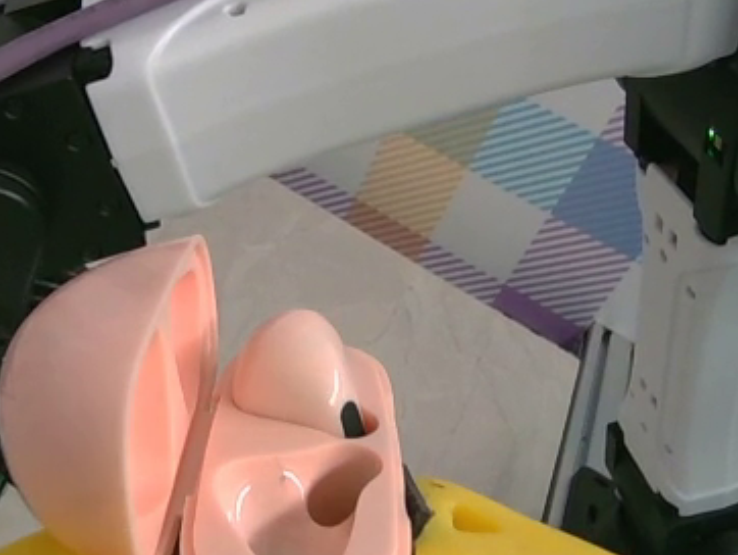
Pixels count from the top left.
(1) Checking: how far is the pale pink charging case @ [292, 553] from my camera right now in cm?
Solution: Roughly 7.7 centimeters
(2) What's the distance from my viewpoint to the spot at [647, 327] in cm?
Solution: Roughly 38.0 centimeters
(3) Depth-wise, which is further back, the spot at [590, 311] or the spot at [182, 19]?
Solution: The spot at [590, 311]
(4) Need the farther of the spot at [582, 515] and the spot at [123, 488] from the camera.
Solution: The spot at [582, 515]
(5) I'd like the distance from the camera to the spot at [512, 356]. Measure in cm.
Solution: Roughly 70.7 centimeters
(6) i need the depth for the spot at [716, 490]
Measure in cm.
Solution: Roughly 41.7 centimeters
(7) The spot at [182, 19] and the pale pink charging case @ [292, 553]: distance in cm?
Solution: Roughly 15.7 centimeters
